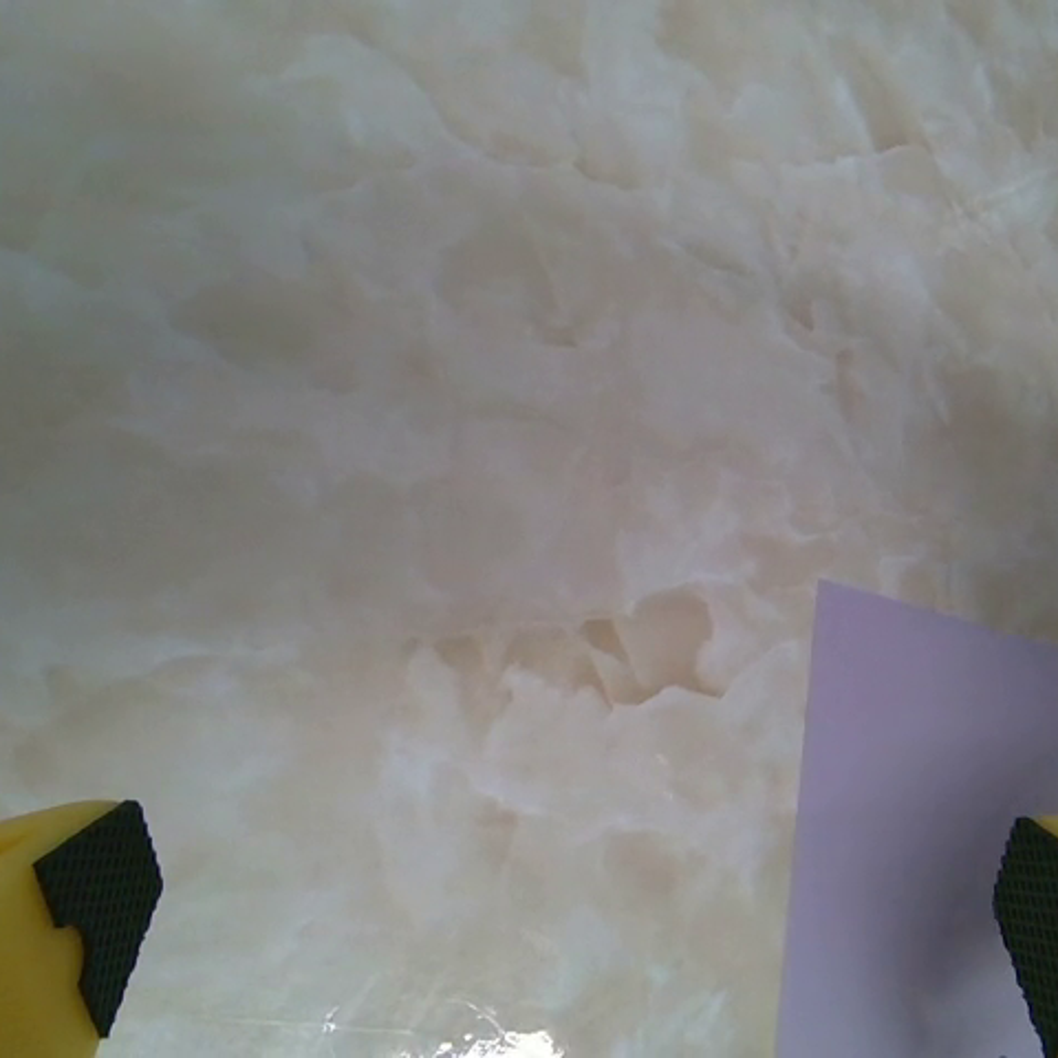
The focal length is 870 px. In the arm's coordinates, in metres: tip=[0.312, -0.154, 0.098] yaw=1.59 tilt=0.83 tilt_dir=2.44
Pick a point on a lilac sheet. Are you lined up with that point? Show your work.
Lilac sheet: pixel (948, 728)
Going straight down, the gripper lands at: (309, 767)
Error right in the image: about 0.203 m
Error up in the image: about -0.001 m
Image right, in the arm's axes = (cos(yaw), sin(yaw)) = (cos(1.59), sin(1.59)) = (-0.019, 1.000)
Image up, in the arm's axes = (-sin(yaw), cos(yaw)) = (-1.000, -0.019)
Move = error right * image right + error up * image up = 0.203 * (-0.019, 1.000) + (-0.001) * (-1.000, -0.019) = (-0.003, 0.203) m
Goal = tip + move = (0.312, -0.154) + (-0.003, 0.203) = (0.309, 0.049) m
Length of the move = sqrt((-0.003)^2 + 0.203^2) = 0.203 m
Lined up (within 0.02 m)? 0.203 >= 0.02, so no
